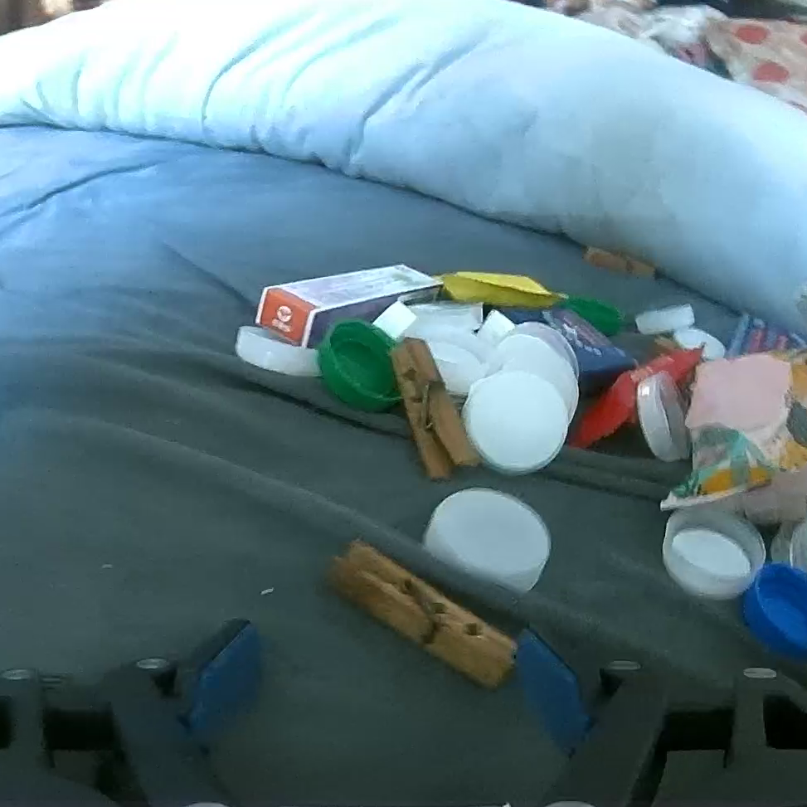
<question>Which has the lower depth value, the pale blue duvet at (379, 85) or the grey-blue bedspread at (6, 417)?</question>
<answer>grey-blue bedspread</answer>
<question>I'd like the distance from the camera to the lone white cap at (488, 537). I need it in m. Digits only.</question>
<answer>0.189</answer>
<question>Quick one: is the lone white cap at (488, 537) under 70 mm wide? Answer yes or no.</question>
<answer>yes</answer>
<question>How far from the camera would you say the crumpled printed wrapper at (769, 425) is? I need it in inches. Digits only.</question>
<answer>7.7</answer>
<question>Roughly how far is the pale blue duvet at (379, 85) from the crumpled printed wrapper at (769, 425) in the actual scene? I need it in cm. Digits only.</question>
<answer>45.2</answer>
